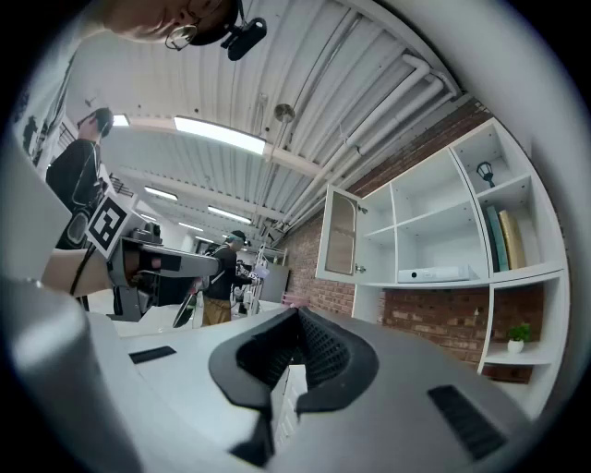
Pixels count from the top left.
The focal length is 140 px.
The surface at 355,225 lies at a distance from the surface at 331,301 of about 104 centimeters.
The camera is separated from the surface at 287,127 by 157 centimeters.
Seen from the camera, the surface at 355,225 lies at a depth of 97 centimeters.
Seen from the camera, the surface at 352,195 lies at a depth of 105 centimeters.
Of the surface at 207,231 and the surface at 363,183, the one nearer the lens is the surface at 363,183.
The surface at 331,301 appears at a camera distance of 156 centimeters.
